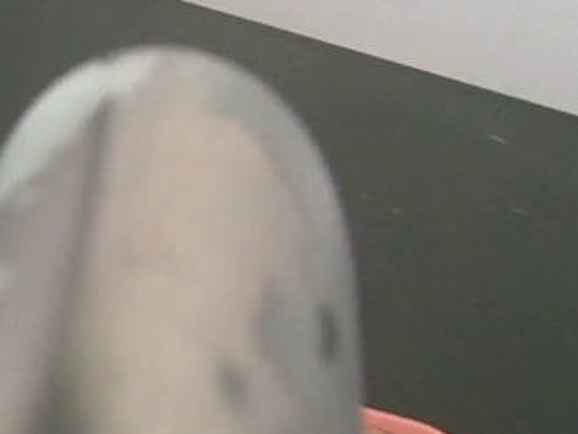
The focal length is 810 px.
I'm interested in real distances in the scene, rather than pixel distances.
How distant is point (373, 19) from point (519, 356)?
0.28 metres

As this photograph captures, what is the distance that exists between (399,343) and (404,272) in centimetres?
4.7

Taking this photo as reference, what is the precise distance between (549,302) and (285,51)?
9.97 inches

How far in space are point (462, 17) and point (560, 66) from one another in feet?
0.22

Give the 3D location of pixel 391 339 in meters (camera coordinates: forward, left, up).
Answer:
(0.405, -0.048, -0.060)

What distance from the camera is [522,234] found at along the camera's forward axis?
1.534 ft

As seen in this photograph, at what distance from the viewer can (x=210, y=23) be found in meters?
0.60

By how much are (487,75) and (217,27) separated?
18.6cm

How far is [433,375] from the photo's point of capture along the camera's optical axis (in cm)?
39.3

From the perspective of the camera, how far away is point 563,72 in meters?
0.56

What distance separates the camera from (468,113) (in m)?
0.55

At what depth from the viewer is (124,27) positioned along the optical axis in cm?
59.2

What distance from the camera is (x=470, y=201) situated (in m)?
0.48

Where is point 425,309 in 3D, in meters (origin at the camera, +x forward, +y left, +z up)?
(0.421, -0.065, -0.047)

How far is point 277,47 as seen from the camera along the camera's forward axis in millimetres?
585

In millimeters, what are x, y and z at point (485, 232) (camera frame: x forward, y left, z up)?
(467, -102, -10)

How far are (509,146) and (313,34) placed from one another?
6.86 inches

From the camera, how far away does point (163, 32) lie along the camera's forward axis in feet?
1.94
